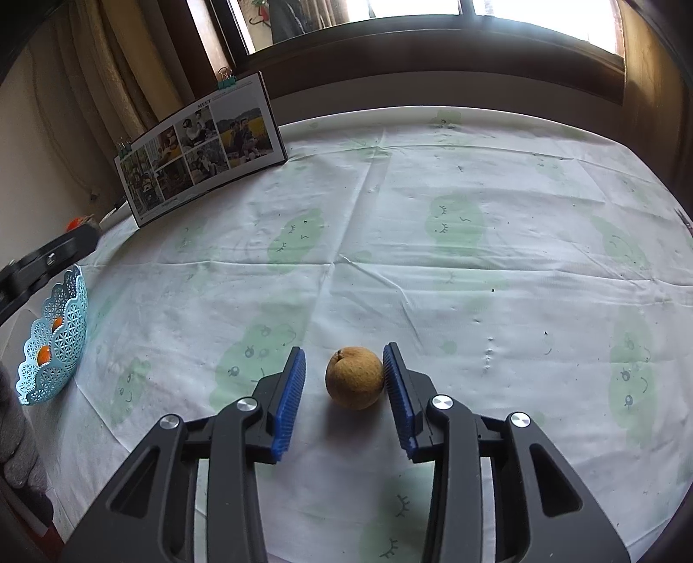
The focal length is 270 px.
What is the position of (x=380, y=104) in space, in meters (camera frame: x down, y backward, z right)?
(-0.450, -0.547, 0.090)

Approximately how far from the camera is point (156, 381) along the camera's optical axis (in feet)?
0.481

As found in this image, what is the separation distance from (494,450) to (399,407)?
3.7cm

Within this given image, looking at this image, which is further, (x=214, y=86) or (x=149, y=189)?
(x=214, y=86)

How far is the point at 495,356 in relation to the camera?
111 mm

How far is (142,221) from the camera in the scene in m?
0.354

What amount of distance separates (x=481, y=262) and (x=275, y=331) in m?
0.133

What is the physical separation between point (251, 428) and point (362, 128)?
1.270ft

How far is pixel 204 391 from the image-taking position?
13.6 centimetres

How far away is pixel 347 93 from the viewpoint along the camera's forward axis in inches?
21.54

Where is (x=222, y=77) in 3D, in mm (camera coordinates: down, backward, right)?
(-643, -569, -377)

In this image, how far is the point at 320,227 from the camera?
0.686ft

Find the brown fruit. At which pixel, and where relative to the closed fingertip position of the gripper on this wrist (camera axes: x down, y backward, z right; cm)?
[354,378], offset (0.0, 2.9, 0.3)

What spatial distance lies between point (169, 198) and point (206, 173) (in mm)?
82

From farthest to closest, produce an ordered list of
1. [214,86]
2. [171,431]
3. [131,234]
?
1. [214,86]
2. [131,234]
3. [171,431]

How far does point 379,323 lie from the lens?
0.463 ft

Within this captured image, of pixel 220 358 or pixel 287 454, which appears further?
pixel 220 358

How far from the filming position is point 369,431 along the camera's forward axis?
0.106 metres
